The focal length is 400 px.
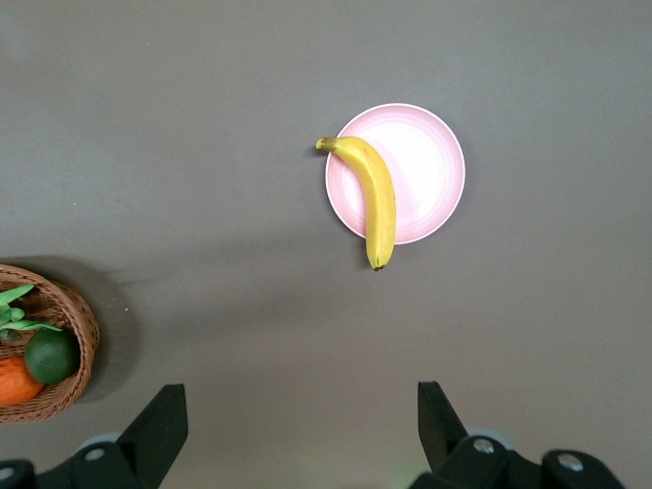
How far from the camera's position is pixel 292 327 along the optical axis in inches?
24.60

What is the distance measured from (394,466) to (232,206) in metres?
0.511

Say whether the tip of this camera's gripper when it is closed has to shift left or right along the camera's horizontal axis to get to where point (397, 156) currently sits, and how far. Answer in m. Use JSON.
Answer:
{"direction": "right", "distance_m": 0.111}

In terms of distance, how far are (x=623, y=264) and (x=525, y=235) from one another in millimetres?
161

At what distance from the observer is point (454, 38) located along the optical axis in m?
0.542

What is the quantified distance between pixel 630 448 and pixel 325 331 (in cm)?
54.7

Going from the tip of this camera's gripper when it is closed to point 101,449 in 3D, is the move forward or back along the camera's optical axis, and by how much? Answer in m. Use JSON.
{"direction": "back", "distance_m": 0.059}

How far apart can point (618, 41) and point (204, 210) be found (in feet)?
2.073

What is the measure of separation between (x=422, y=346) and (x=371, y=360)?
0.084 metres

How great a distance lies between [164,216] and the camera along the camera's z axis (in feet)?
1.955

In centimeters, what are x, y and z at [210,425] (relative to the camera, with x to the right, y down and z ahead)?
(-19.9, 30.2, 66.0)

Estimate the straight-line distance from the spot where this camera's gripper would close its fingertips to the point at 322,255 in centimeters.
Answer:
44.2

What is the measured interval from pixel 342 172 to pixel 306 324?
0.796 feet

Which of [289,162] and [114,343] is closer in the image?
[289,162]

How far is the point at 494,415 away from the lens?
64.7 cm

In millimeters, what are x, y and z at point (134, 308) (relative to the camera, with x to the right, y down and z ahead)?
(-308, 99, 623)

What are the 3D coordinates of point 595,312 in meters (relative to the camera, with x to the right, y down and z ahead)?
(0.418, 0.104, 0.611)

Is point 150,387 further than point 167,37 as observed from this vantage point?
Yes

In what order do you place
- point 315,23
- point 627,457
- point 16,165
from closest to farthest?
point 315,23 → point 16,165 → point 627,457

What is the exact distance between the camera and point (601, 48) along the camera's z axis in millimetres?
541

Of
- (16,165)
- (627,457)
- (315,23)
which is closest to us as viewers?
(315,23)

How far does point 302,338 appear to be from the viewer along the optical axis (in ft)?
2.061

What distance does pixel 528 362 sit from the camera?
628 millimetres

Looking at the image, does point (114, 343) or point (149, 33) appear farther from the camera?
point (114, 343)

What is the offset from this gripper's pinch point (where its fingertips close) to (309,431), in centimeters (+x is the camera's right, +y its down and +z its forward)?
(-2.2, 25.1, 49.5)

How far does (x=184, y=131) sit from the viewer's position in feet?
1.879

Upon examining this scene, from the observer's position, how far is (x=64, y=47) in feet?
1.820
